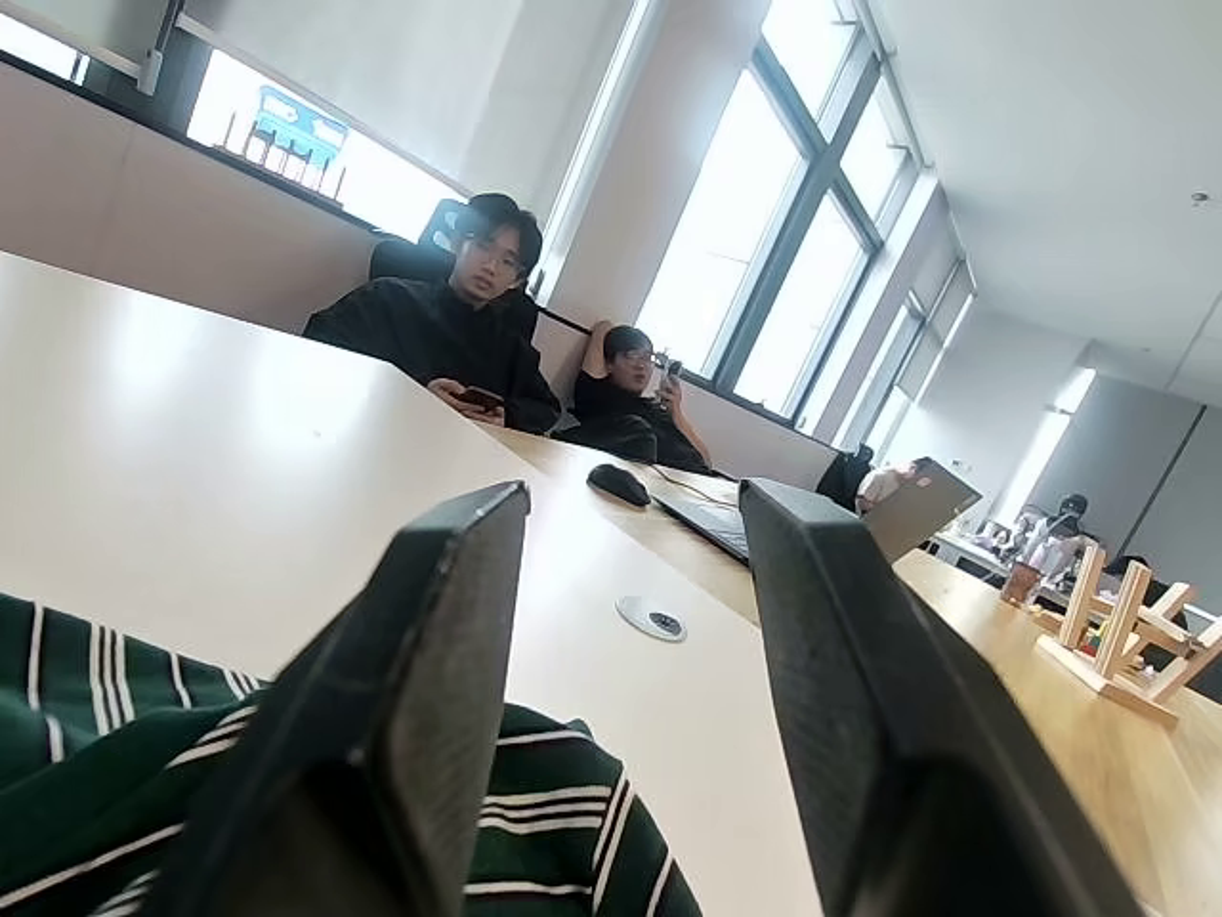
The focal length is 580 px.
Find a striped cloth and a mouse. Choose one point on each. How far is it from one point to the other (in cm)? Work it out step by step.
Striped cloth: at (107, 696), depth ≈ 18.9 cm
Mouse: at (608, 478), depth ≈ 88.1 cm
Difference across the image ≈ 16.7 cm
Depth difference = 88.1 - 18.9 = 69.2 cm
Straight-line distance = √(difference across the image² + depth difference²) = √(16.7² + 69.2²) = 71.2 cm
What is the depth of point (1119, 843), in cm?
46.1
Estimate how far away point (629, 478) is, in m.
0.89
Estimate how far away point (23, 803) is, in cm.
14.2
